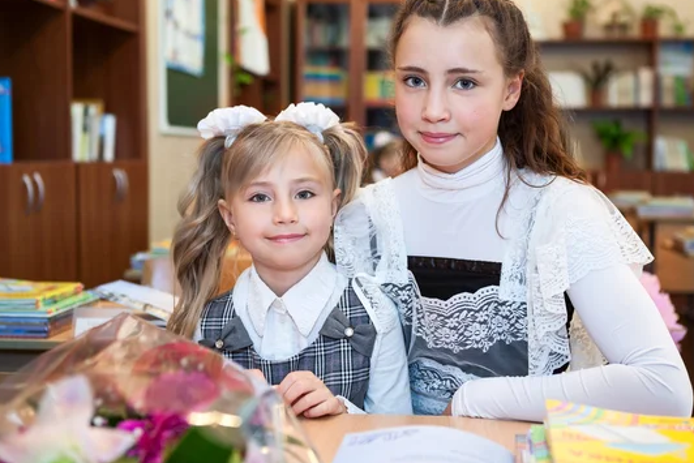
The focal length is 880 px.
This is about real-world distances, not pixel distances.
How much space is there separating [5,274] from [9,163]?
1.18ft

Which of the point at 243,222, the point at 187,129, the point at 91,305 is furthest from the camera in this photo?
the point at 187,129

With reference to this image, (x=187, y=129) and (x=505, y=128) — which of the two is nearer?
(x=505, y=128)

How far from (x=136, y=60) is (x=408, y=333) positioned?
2.78 m

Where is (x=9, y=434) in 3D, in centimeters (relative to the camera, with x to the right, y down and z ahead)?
(-27, 17, 72)

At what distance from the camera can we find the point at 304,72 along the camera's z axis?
7200mm

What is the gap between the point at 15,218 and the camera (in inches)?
114

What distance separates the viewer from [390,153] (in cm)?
470

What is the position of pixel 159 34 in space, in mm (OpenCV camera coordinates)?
(-917, -965, 4325)

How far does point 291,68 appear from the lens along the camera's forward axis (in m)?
7.38

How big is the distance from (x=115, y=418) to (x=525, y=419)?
68 cm

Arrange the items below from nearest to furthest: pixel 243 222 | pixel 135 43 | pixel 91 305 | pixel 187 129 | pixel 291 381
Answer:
pixel 291 381 → pixel 243 222 → pixel 91 305 → pixel 135 43 → pixel 187 129

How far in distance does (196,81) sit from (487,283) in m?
3.72

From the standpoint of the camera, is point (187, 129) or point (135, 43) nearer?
point (135, 43)

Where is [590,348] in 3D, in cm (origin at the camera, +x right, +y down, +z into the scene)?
(43, 21, 155)

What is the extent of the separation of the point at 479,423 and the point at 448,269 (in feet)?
1.44

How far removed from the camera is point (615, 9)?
6.97m

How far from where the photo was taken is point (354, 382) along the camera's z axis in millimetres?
1483

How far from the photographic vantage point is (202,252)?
1640mm

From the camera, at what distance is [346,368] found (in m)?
1.48

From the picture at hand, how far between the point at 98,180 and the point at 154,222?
2.80 ft

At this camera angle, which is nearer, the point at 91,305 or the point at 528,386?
the point at 528,386

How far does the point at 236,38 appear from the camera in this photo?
5.70 meters
